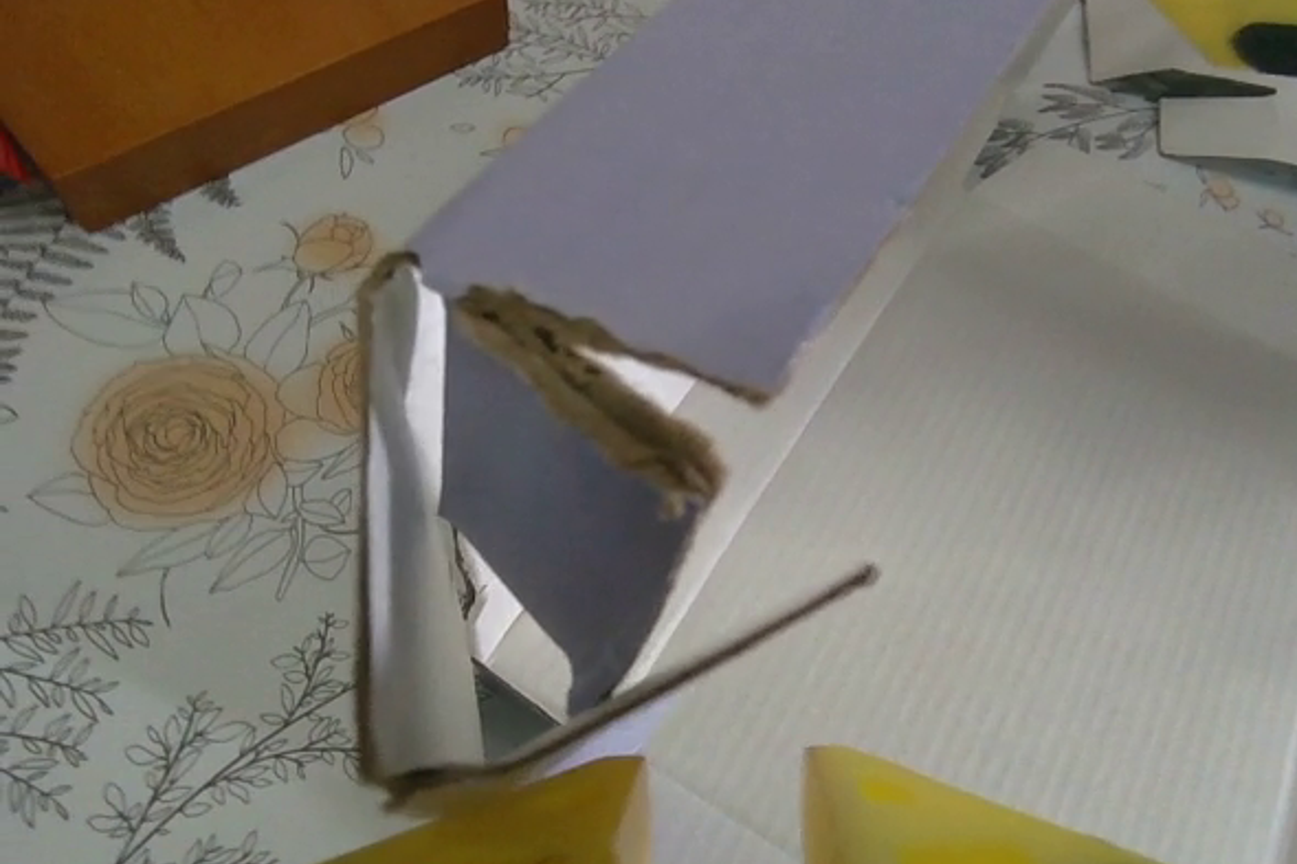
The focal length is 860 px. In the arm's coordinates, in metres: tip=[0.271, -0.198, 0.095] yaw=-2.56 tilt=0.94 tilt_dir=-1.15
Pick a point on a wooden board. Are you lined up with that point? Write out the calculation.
Wooden board: at (159, 71)
Going straight down, the gripper lands at: (639, 848)
Gap right in the image ≈ -0.119 m
Gap up in the image ≈ 0.162 m
Image right, in the arm's axes = (cos(yaw), sin(yaw)) = (cos(-2.56), sin(-2.56)) = (-0.836, -0.549)
Image up, in the arm's axes = (-sin(yaw), cos(yaw)) = (0.549, -0.836)
Move = gap right × image right + gap up × image up = -0.119 × (-0.836, -0.549) + 0.162 × (0.549, -0.836) = (0.188, -0.070) m
Goal = tip + move = (0.271, -0.198) + (0.188, -0.070) = (0.459, -0.268) m
Distance to move = √(0.188² + (-0.070)²) = 0.201 m
Lined up (within 0.02 m)? 0.201 ≥ 0.02, so no
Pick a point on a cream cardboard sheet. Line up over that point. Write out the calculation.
Cream cardboard sheet: at (1095, 445)
Going straight down, the gripper lands at: (639, 848)
Gap right in the image ≈ 0.118 m
Gap up in the image ≈ 0.098 m
Image right, in the arm's axes = (cos(yaw), sin(yaw)) = (cos(-2.56), sin(-2.56)) = (-0.836, -0.549)
Image up, in the arm's axes = (-sin(yaw), cos(yaw)) = (0.549, -0.836)
Move = gap right × image right + gap up × image up = 0.118 × (-0.836, -0.549) + 0.098 × (0.549, -0.836) = (-0.045, -0.147) m
Goal = tip + move = (0.271, -0.198) + (-0.045, -0.147) = (0.226, -0.345) m
Distance to move = √((-0.045)² + (-0.147)²) = 0.154 m
Lined up to begin with (within 0.02 m)? 0.154 ≥ 0.02, so no
